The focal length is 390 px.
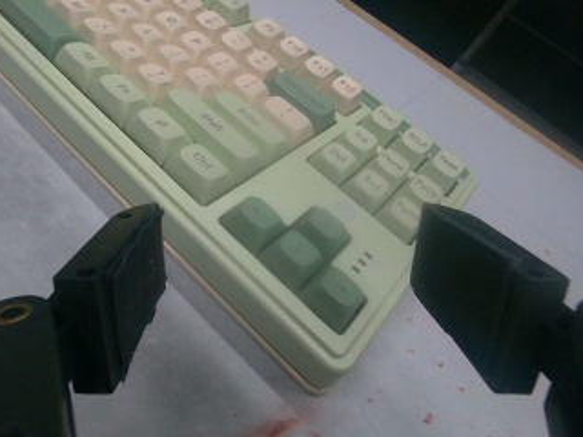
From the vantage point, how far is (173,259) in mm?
144

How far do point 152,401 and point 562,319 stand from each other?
104mm

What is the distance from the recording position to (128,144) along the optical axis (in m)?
0.144

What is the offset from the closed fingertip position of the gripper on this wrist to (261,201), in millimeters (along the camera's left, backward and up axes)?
(10, -34, 10)

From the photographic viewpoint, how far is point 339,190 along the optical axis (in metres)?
0.174

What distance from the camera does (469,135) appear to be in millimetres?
329

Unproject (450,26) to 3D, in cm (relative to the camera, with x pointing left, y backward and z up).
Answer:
(-58.5, -150.9, 71.3)

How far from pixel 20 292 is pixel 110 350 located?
0.073 metres

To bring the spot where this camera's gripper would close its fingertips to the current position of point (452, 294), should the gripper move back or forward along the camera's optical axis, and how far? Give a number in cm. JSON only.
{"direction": "back", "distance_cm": 2.2}

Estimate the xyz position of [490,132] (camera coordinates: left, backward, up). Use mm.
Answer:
(-168, -349, 73)

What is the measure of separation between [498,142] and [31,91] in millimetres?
334

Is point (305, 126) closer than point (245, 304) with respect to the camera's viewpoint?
No

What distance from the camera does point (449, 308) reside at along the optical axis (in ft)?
0.296

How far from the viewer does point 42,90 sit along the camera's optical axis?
148 mm

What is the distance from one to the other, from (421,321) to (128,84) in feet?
0.530

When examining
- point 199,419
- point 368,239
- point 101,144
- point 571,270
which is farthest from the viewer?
point 571,270

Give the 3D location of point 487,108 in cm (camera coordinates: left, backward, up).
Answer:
(-17.9, -38.0, 10.2)

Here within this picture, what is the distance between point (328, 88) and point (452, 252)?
0.142m

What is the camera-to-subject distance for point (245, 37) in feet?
0.675

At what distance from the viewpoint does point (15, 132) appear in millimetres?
150

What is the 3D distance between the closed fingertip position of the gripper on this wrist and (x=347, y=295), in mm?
37

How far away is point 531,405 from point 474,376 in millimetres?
28

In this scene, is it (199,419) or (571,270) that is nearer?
(199,419)

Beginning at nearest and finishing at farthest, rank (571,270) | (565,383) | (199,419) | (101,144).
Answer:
(565,383), (199,419), (101,144), (571,270)

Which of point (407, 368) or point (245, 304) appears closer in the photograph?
point (245, 304)

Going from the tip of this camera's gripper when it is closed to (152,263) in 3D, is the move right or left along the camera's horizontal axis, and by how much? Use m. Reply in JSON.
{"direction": "left", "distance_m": 0.030}

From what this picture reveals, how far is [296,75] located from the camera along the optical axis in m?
0.202
